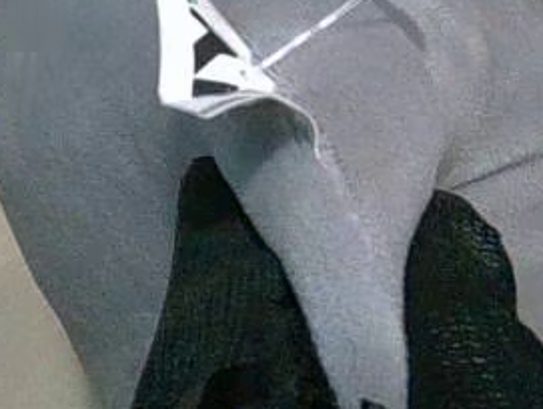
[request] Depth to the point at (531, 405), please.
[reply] 6.1 cm
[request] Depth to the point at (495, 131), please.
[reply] 11.8 cm
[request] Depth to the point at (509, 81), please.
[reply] 12.5 cm
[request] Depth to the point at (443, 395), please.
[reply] 6.2 cm
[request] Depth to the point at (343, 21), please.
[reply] 9.9 cm
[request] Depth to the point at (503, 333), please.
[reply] 6.5 cm
